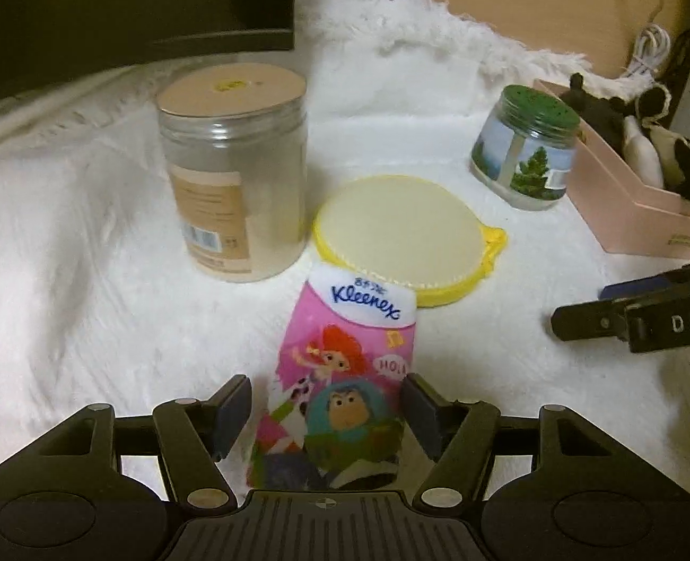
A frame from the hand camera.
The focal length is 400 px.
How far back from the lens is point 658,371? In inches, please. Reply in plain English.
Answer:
The camera's distance to point 658,371 comes out to 7.7 inches.
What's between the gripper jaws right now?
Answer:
A pink Kleenex tissue pack
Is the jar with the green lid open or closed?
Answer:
The jar with the green lid is closed.
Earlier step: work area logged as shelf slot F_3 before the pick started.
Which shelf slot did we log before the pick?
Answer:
Slot F_3
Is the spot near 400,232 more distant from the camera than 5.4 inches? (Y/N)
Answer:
Y
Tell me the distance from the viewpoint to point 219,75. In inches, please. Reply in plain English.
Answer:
The camera's distance to point 219,75 comes out to 7.0 inches.
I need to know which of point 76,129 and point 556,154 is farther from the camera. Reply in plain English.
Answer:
Between point 76,129 and point 556,154, the more distant from the lens is point 76,129.
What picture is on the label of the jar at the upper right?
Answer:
It shows a green tree against a blue background.
